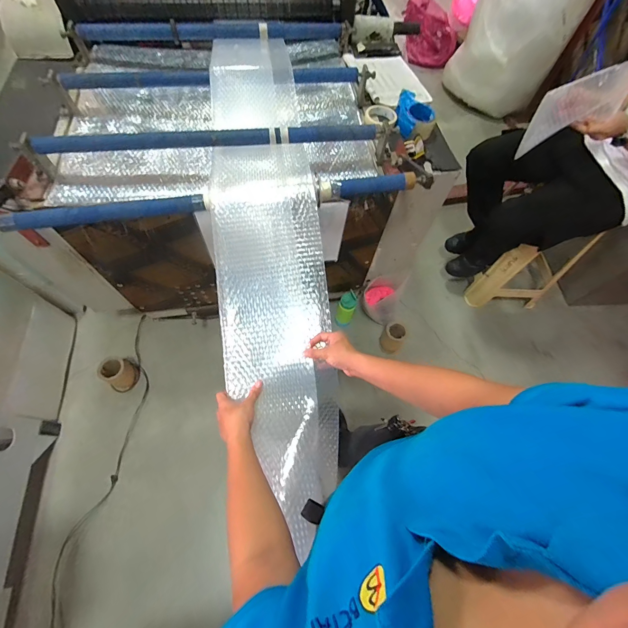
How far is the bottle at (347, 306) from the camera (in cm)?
136.8
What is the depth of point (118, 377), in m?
1.197
